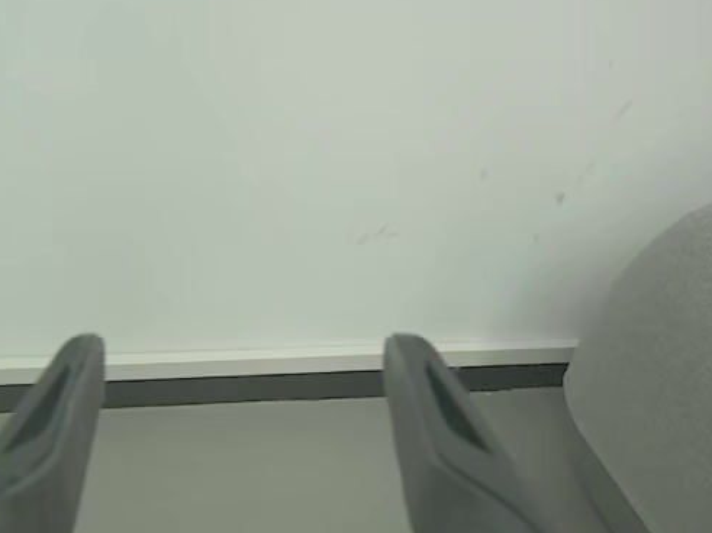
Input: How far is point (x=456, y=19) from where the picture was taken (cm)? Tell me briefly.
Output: From where the picture was taken, point (x=456, y=19) is about 58.6 cm away.
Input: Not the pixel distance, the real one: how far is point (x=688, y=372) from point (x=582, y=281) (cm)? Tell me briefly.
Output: As the crow flies, point (x=688, y=372) to point (x=582, y=281) is 24.1 cm.
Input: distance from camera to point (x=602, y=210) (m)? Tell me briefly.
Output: From where the picture was taken, point (x=602, y=210) is about 0.739 m away.
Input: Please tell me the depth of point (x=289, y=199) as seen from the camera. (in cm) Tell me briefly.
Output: The z-distance from the camera to point (x=289, y=199) is 62.2 cm.
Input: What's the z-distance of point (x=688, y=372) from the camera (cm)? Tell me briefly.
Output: Relative to the camera, point (x=688, y=372) sits at a depth of 55.1 cm.
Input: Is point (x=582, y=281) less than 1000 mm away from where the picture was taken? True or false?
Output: true
